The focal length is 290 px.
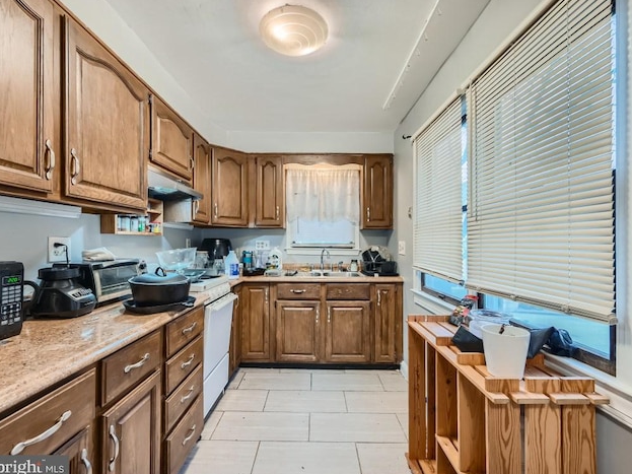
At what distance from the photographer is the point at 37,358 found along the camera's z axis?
2.70 feet

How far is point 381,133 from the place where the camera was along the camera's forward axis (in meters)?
3.29

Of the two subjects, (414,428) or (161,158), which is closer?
(414,428)

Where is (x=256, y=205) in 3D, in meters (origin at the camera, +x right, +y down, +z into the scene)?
(-0.66, -0.35, 3.17)

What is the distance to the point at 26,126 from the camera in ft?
3.33

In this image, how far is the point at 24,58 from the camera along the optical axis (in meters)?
1.00

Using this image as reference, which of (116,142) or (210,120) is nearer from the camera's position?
(116,142)

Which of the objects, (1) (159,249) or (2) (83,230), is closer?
(2) (83,230)

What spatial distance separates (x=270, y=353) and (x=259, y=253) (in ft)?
3.77

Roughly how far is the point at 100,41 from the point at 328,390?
272cm

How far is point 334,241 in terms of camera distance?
136 inches

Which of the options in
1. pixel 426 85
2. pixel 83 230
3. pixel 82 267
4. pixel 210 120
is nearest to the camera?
pixel 82 267

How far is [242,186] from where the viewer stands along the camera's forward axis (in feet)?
10.3

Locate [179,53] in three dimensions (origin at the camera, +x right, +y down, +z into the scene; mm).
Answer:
(-909, -1217, 1899)

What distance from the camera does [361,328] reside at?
9.28ft

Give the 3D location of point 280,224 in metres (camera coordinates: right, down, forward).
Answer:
(-0.40, -0.13, 3.18)

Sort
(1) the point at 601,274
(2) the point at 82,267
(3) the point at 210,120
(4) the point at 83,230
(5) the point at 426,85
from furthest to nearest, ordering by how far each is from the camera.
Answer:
(3) the point at 210,120
(5) the point at 426,85
(4) the point at 83,230
(2) the point at 82,267
(1) the point at 601,274

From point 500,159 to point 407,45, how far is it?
1043 mm

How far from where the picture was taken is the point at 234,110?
276 cm

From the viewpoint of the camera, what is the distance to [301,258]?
342cm

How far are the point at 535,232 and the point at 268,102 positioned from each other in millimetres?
2296

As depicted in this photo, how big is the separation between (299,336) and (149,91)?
233 cm

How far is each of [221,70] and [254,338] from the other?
234 cm
